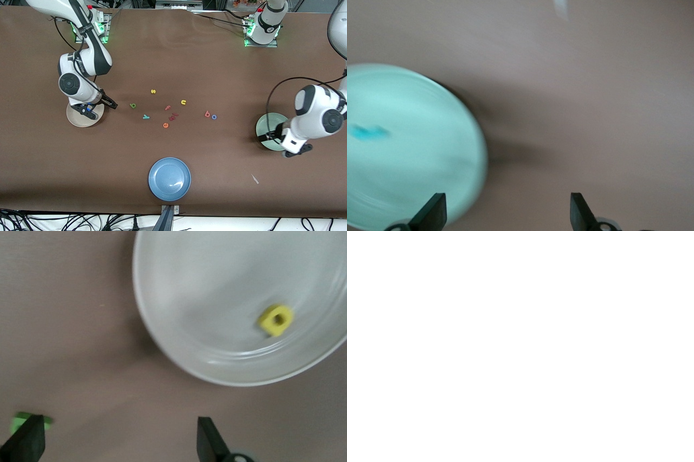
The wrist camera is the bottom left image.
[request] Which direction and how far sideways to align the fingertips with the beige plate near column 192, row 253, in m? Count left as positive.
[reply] -0.052
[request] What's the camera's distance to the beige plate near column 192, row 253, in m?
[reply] 0.203
